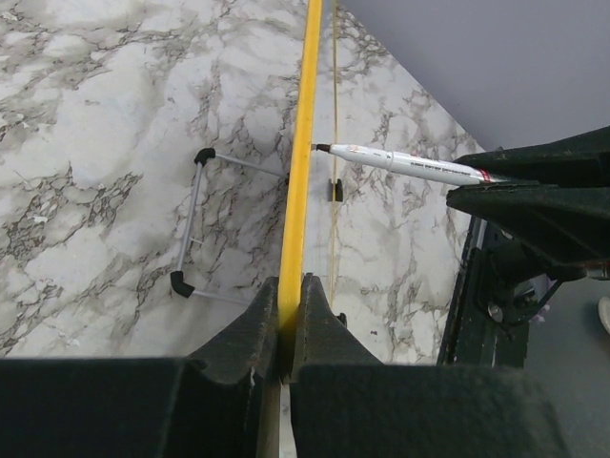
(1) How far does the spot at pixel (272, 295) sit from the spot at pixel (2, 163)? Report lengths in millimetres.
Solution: 304
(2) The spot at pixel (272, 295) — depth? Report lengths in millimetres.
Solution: 123
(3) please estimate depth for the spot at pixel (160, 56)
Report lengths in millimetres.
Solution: 452
